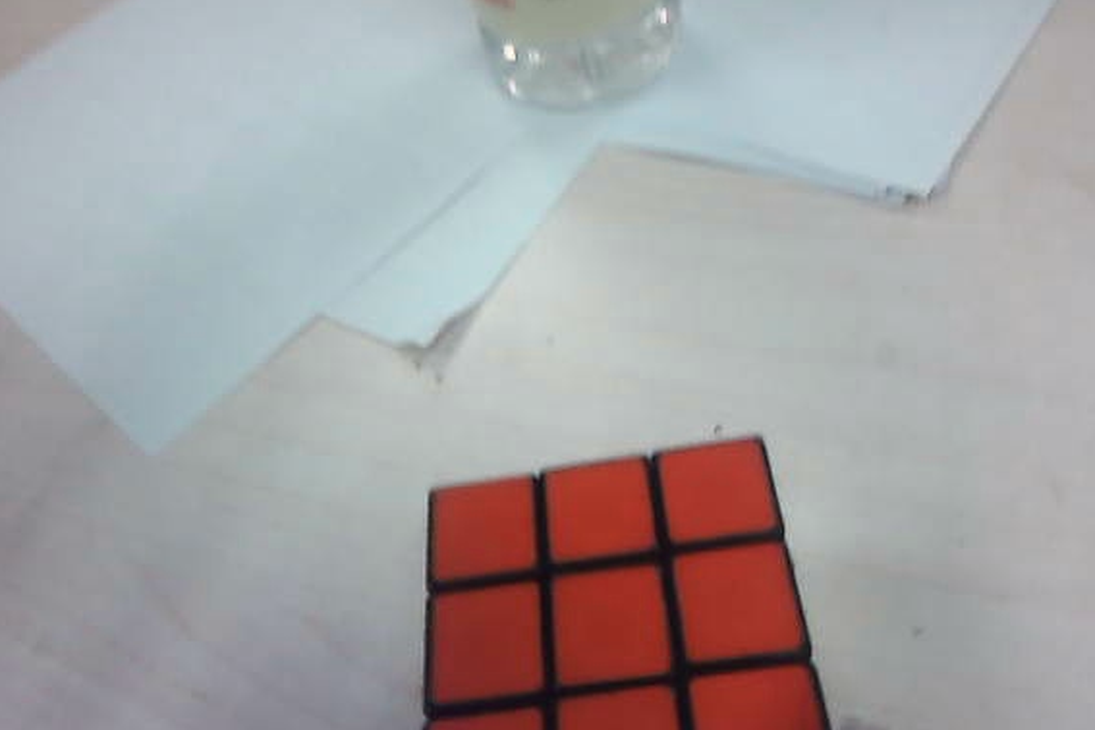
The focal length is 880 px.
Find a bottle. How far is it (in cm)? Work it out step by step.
Location: (580, 33)
Edge pixels: (483, 34), (676, 34)
Size in the image = 676 - 483 = 193 px
True size ≈ 6.0 cm
Distance = focal length × true size / size in the image = 880 × 6.0 / 193 = 27.4 cm
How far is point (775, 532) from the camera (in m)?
0.133
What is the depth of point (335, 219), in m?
0.272
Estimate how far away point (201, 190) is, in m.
0.290
